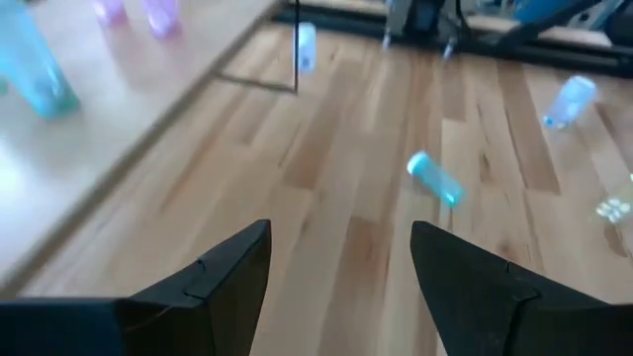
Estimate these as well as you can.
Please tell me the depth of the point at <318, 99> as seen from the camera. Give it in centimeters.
45.1
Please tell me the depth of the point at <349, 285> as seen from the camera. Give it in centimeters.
27.5
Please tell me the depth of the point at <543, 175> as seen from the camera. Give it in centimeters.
37.0
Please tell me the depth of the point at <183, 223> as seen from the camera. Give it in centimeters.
30.9
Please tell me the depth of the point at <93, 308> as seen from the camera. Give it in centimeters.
3.4
